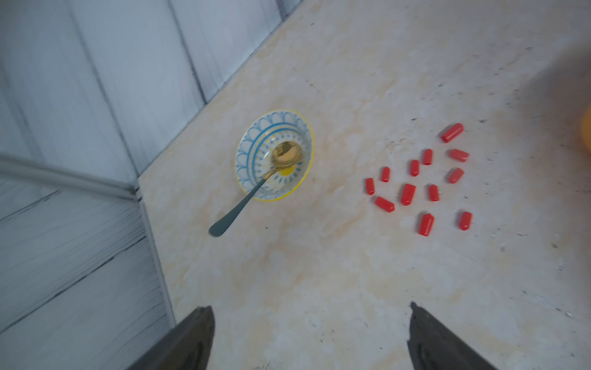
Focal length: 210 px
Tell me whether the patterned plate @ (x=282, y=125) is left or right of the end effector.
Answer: left
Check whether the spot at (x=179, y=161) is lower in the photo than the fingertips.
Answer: no
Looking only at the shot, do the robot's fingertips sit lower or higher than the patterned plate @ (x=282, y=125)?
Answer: lower
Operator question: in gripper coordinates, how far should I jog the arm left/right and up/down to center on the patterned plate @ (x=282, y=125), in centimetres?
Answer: left by 2.8 cm / up by 3.7 cm
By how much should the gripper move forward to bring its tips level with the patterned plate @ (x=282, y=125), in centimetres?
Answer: 24.2 cm
